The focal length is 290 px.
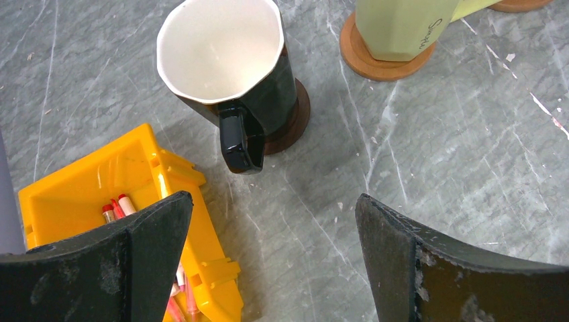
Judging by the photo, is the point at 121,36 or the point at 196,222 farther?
the point at 121,36

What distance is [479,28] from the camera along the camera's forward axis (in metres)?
0.27

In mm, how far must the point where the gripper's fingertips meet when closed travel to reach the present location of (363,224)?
47

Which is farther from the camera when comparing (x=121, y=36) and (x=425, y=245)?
(x=121, y=36)

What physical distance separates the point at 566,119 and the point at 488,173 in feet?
0.26

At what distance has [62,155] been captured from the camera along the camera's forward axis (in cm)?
32.3

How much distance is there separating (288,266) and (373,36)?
20.7 cm

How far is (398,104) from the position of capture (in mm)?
269

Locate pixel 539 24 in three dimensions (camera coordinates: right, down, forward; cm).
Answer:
(23.4, -12.7, 26.3)

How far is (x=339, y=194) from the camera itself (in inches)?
10.19

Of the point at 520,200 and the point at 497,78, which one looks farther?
the point at 497,78

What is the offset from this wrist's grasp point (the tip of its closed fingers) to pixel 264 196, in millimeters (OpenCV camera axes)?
(-12, 14, 121)

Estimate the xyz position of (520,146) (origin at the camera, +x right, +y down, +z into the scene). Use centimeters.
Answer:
(20.0, -1.4, 24.1)

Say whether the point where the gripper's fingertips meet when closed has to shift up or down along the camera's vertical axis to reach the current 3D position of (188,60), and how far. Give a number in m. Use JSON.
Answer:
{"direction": "up", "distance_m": 0.088}

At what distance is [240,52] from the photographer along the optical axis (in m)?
0.22

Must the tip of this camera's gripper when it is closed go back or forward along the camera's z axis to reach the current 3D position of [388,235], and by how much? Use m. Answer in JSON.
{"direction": "back", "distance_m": 0.047}

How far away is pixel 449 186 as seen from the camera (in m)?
0.24

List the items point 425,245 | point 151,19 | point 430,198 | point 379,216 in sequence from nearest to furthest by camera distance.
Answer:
point 425,245 → point 379,216 → point 430,198 → point 151,19

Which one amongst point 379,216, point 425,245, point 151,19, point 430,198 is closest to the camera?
point 425,245

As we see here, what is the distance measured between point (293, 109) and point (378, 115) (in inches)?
3.23

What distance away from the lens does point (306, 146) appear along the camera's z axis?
27.5 cm

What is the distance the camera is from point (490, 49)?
0.27 metres

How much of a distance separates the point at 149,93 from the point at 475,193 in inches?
13.24

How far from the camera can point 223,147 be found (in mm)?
175

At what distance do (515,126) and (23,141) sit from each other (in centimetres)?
51.4

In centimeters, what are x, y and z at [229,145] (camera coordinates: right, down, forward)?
(-3.3, -1.0, 17.4)

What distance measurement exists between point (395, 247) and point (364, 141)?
18.1 cm
